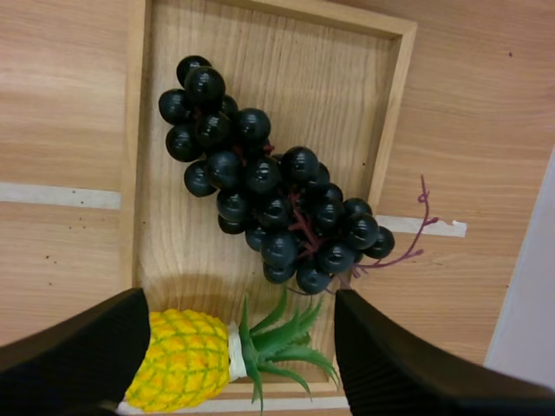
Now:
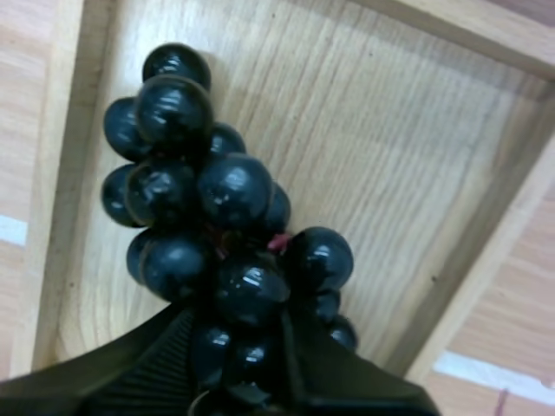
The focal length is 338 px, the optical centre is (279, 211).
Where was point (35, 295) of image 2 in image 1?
[130, 224]
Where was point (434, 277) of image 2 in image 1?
[363, 163]
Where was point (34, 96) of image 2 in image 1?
[102, 104]
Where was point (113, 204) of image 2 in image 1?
[176, 147]
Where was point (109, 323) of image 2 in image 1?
[172, 244]
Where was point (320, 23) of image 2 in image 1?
[266, 30]
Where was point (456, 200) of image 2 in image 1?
[362, 113]
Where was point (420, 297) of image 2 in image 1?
[359, 177]
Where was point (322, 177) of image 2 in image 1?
[286, 115]
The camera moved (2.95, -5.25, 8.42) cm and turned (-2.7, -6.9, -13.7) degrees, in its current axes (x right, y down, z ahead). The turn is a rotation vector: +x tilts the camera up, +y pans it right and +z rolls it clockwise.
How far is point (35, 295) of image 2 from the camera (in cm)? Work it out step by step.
Same point in image 1: (130, 224)
Lens distortion: small
Corrected for the turn = (130, 224) rotated by (2.7, 6.9, 13.7) degrees = (179, 179)
Disparity in x = 179 - 35 = 144 px
Pixels from centre = 179 - 279 = -100 px
Depth = (focal length * move right - pixels from centre * move ahead) / disparity = (338 * 2.95 - (-100) * 8.42) / 144 = (997.1 - (-842)) / 144 = 1839.1 / 144 = 12.8 cm
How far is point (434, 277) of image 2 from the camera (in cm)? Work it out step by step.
Same point in image 1: (363, 163)
Lens distortion: small
Corrected for the turn = (363, 163) rotated by (2.7, 6.9, 13.7) degrees = (420, 172)
Disparity in y = 172 - 277 = -105 px
Pixels from centre = 172 - 211 = -39 px
Depth = (focal length * move down - pixels from centre * move ahead) / disparity = (338 * (-5.25) - (-39) * 8.42) / (-105) = (-1774.5 - (-328.38)) / (-105) = -1446.12 / (-105) = 13.8 cm
